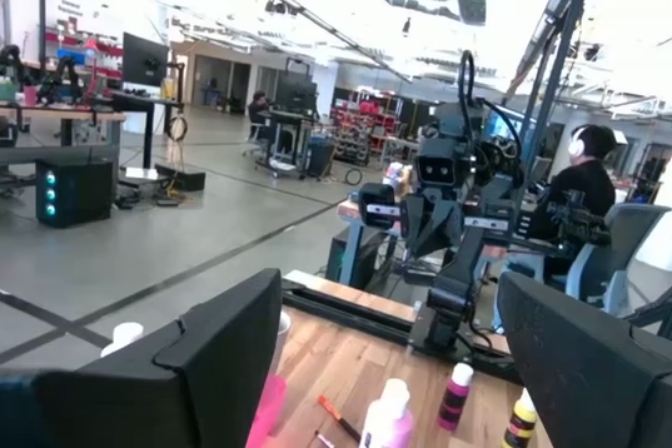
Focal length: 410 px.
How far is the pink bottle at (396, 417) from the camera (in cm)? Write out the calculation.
Physical span ≈ 4.9 cm
Opposite edges: (369, 411), (414, 421)
Span in the image = √((414 − 369)² + (421 − 411)²) = 46 px
Distance from the camera = focal length × physical span / span in the image = 410 × 4.9 / 46 = 43.7 cm
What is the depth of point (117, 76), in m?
3.602
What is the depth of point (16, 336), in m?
1.905
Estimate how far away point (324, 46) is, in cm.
533.7
